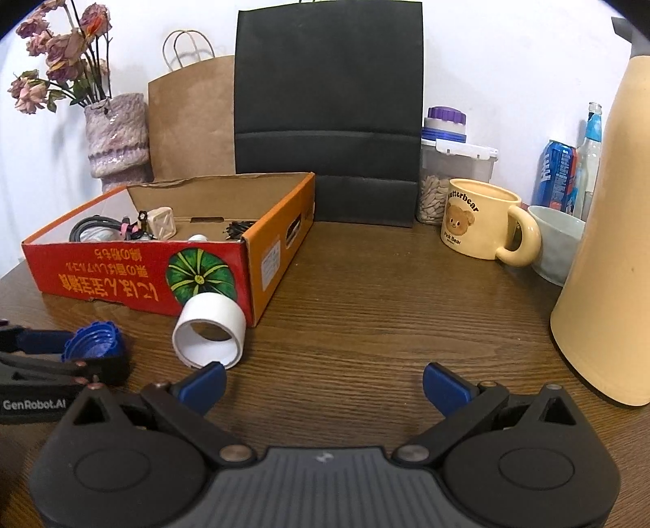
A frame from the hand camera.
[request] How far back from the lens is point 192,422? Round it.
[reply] 7 centimeters
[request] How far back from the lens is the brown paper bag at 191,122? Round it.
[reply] 40 centimeters
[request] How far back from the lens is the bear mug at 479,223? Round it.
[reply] 30 centimeters
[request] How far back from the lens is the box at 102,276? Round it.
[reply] 21 centimeters
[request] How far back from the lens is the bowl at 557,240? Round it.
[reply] 25 centimeters
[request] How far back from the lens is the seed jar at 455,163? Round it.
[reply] 35 centimeters
